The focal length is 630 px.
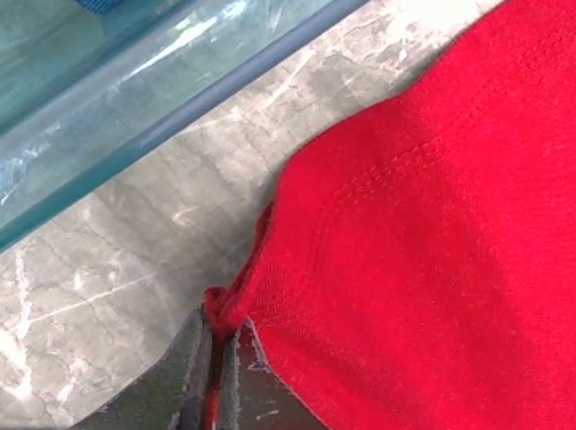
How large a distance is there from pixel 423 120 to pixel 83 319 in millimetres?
116

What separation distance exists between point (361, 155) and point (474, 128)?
0.037 meters

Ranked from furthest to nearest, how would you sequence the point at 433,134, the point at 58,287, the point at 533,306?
the point at 533,306 → the point at 433,134 → the point at 58,287

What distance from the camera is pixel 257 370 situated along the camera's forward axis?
0.343 feet

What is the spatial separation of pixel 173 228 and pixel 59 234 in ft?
0.103

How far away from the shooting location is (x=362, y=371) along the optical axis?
0.664ft

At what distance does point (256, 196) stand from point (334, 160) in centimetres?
2.5

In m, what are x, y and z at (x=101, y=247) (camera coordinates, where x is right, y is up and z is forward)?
(-0.053, -0.009, 0.173)

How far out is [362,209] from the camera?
19.2 cm

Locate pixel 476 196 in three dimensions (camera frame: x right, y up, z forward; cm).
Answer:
(5.9, 0.6, 20.1)

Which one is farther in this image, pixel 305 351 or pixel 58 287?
pixel 305 351

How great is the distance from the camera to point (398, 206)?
0.195 metres

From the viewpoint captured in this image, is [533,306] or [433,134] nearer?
[433,134]

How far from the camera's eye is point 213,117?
0.175m

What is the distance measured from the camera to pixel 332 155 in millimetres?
186

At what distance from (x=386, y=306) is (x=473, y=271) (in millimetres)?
31

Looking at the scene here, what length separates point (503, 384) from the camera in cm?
21.9

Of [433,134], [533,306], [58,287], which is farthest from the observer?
[533,306]

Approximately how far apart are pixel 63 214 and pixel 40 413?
62 mm

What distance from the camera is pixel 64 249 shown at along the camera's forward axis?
17.0 centimetres

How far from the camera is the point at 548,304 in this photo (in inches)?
8.55

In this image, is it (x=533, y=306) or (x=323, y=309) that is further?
(x=533, y=306)

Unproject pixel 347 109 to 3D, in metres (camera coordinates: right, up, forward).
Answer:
(0.017, 0.031, 0.186)
